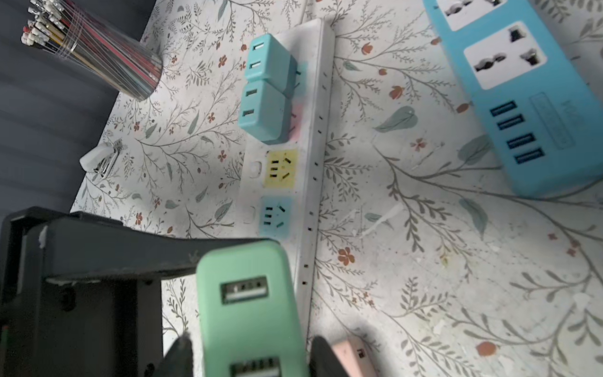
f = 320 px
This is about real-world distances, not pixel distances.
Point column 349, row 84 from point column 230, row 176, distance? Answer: 0.163 m
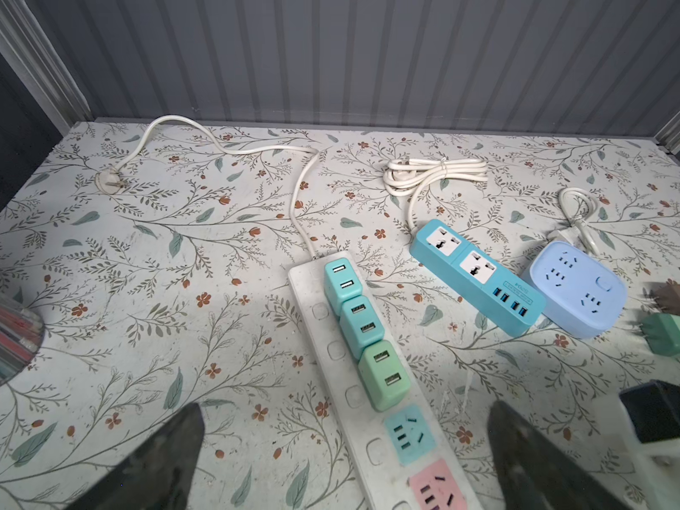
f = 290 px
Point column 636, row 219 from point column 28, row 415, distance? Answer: 0.794 m
